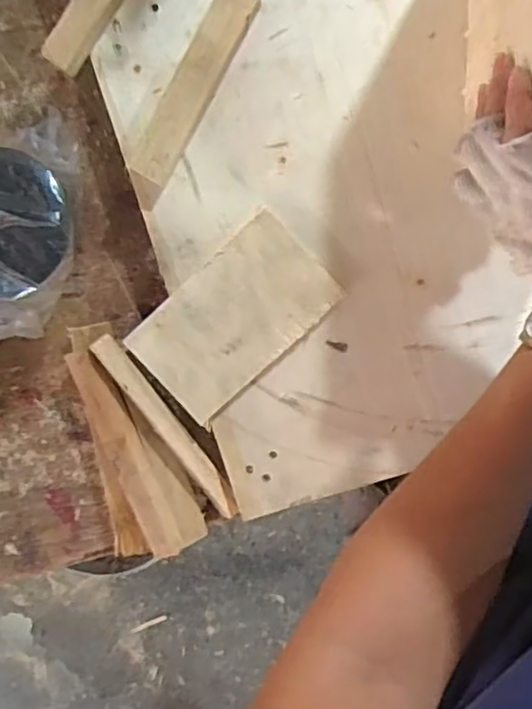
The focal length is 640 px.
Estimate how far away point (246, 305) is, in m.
0.50
